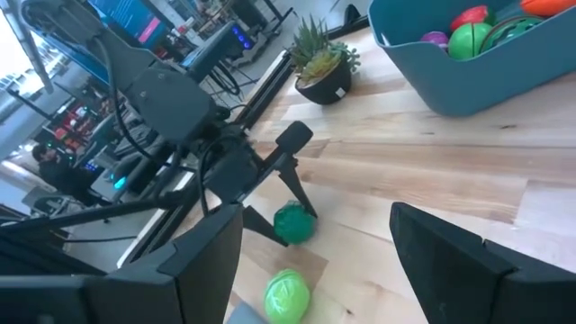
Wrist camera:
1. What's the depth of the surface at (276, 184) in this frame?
I'd say 48.1 cm.
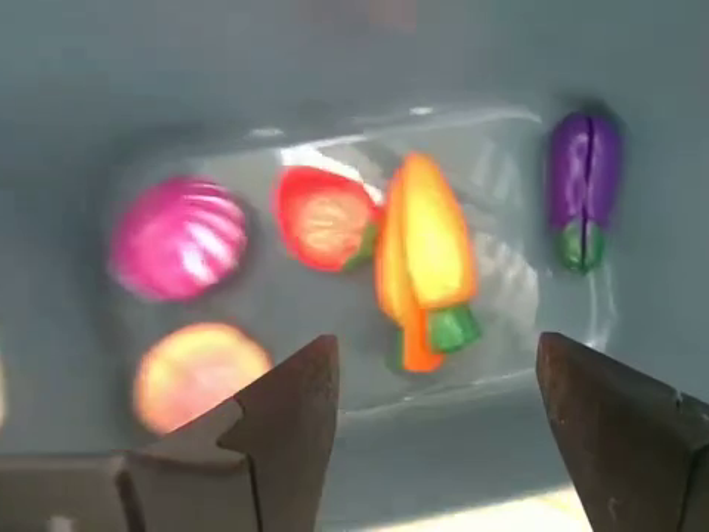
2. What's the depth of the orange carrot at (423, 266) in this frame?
I'd say 20.6 cm.
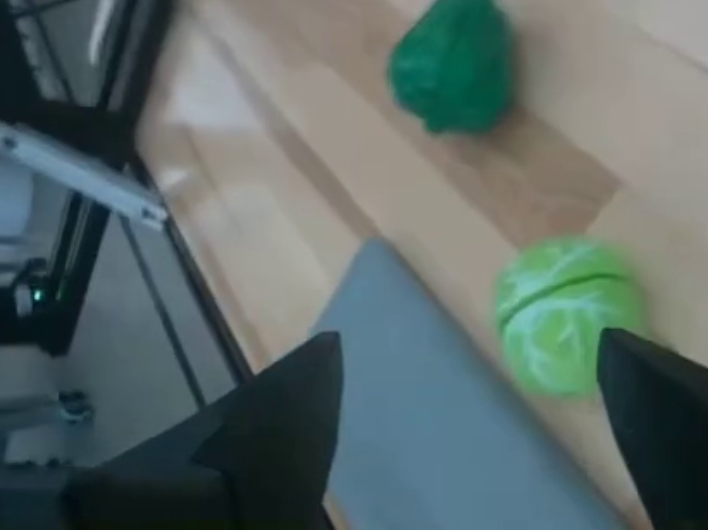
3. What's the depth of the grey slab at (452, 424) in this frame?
I'd say 22.7 cm.
